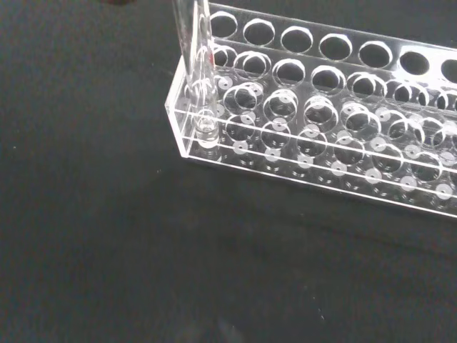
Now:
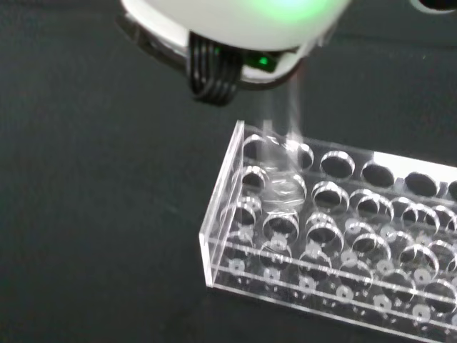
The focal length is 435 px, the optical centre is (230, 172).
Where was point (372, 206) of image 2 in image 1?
[367, 86]
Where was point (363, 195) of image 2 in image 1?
[359, 75]
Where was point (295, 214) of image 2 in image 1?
[295, 97]
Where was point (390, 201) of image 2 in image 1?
[387, 81]
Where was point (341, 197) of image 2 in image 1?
[340, 79]
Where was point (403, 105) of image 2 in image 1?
out of view
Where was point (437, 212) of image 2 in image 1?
[428, 90]
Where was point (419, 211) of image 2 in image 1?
[413, 90]
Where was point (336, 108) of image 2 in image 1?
out of view
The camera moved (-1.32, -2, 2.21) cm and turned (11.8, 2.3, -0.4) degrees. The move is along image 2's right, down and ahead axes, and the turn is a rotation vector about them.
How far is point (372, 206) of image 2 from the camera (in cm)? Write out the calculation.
Match in image 1: (367, 86)
Lens distortion: small
Without the rotation = (367, 86) rotated by (-11.8, -2.3, 0.4) degrees = (346, 178)
Disparity in y = 178 - 206 = -28 px
Pixels from centre = 178 - 172 = 6 px
Depth = (focal length * move down - pixels from centre * move ahead) / disparity = (435 * (-2) - 6 * 2.21) / (-28) = (-870 - 13.26) / (-28) = -883.26 / (-28) = 31.5 cm
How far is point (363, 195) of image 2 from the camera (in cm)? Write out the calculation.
Match in image 1: (359, 75)
Lens distortion: small
Without the rotation = (359, 75) rotated by (-11.8, -2.3, 0.4) degrees = (338, 168)
Disparity in y = 168 - 195 = -27 px
Pixels from centre = 168 - 172 = -4 px
Depth = (focal length * move down - pixels from centre * move ahead) / disparity = (435 * (-2) - (-4) * 2.21) / (-27) = (-870 - (-8.84)) / (-27) = -861.16 / (-27) = 31.9 cm
